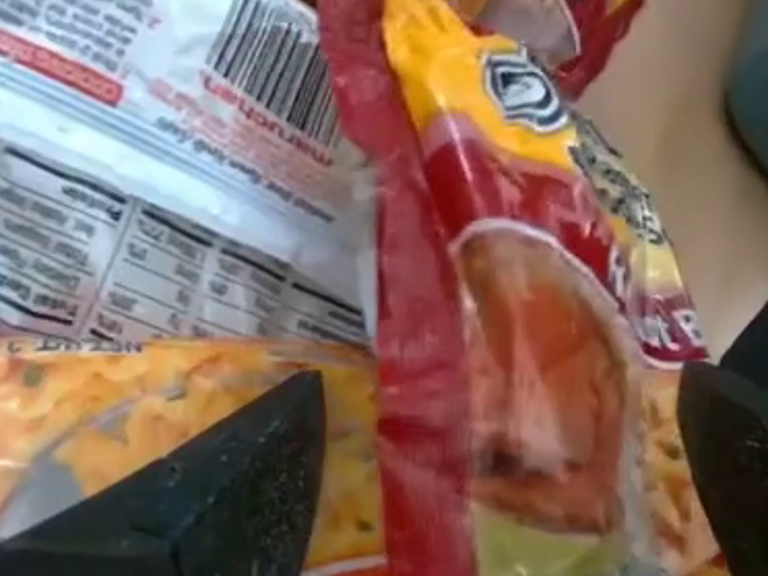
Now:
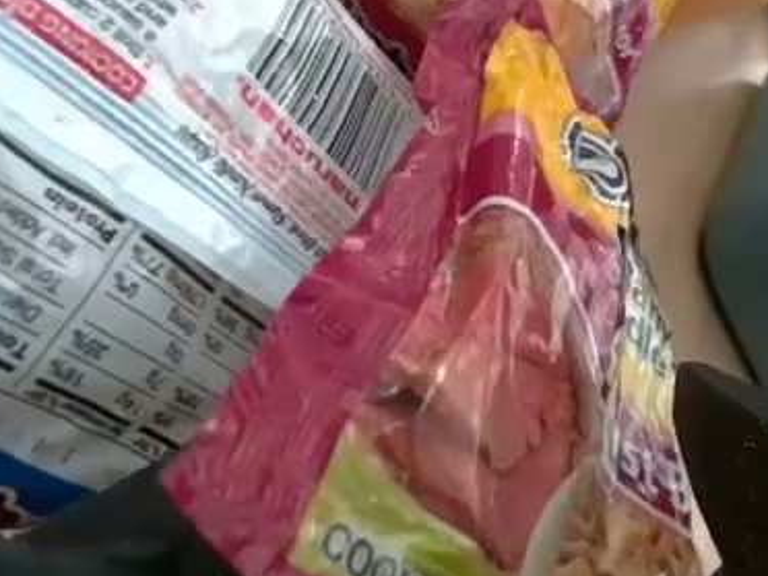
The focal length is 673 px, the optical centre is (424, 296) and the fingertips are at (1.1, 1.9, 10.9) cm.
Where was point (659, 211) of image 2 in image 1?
[675, 77]
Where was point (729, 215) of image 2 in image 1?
[746, 67]
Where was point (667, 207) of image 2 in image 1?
[684, 72]
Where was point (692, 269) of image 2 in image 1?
[716, 121]
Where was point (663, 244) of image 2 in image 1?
[682, 108]
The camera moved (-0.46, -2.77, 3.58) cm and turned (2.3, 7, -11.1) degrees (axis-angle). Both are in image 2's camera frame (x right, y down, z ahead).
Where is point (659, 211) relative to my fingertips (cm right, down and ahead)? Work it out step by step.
In image 1: (675, 77)
Lens distortion: small
With the camera's turn undone = (675, 77) rotated by (-2.3, -7, 11.1) degrees = (616, 156)
Disparity in y = 156 - 211 = -55 px
Pixels from centre = 156 - 296 = -140 px
Depth = (focal length · move down - pixels from centre · move ahead) / disparity = (673 · (-2.77) - (-140) · 3.58) / (-55) = (-1864.21 - (-501.2)) / (-55) = -1363.01 / (-55) = 24.8 cm
Right of the camera = (x - centre x) · depth / focal length = (659 - 424) · 24.8 / 673 = 8.7 cm
Down from the camera = (y - centre y) · depth / focal length = (211 - 296) · 24.8 / 673 = -3.1 cm
Offset = (right, down, depth) - fingertips = (8.7, -3.1, 24.8) - (1.1, 1.9, 10.9) = (7.6, -5.0, 13.9) cm
Is that point where the fingertips would close? no
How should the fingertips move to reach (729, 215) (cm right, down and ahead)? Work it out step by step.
In image 1: (746, 67)
Lens distortion: small
With the camera's turn undone = (746, 67) rotated by (-2.3, -7, 11.1) degrees = (680, 162)
Disparity in y = 162 - 215 = -53 px
Pixels from centre = 162 - 296 = -134 px
Depth = (focal length · move down - pixels from centre · move ahead) / disparity = (673 · (-2.77) - (-134) · 3.58) / (-53) = (-1864.21 - (-479.72)) / (-53) = -1384.49 / (-53) = 26.1 cm
Right of the camera = (x - centre x) · depth / focal length = (729 - 424) · 26.1 / 673 = 11.8 cm
Down from the camera = (y - centre y) · depth / focal length = (215 - 296) · 26.1 / 673 = -3.1 cm
Offset = (right, down, depth) - fingertips = (11.8, -3.1, 26.1) - (1.1, 1.9, 10.9) = (10.7, -5.0, 15.2) cm
Is that point where the fingertips would close? no
